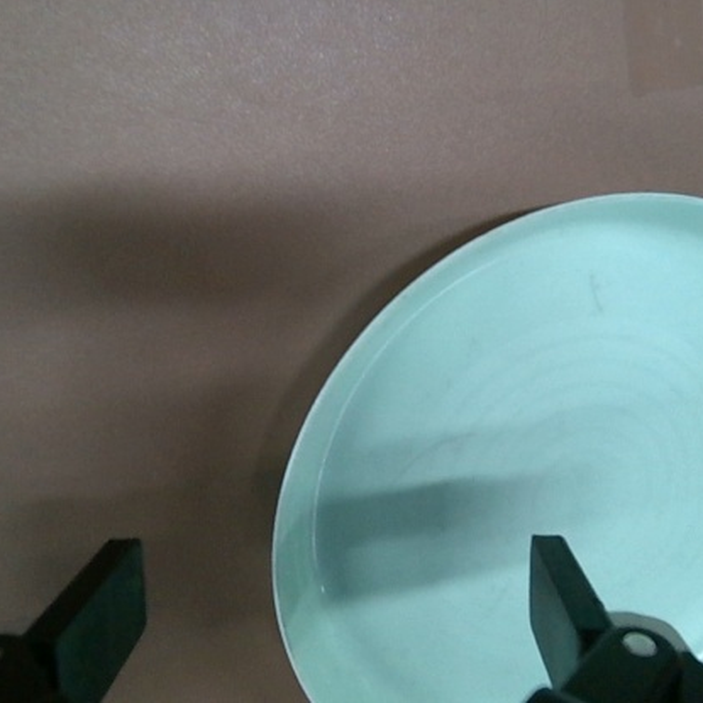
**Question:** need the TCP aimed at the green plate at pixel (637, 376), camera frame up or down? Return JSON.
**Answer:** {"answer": "up"}

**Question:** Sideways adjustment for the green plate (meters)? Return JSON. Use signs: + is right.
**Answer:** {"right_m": 0.085}

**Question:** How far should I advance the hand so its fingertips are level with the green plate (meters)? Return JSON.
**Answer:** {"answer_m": 0.028}

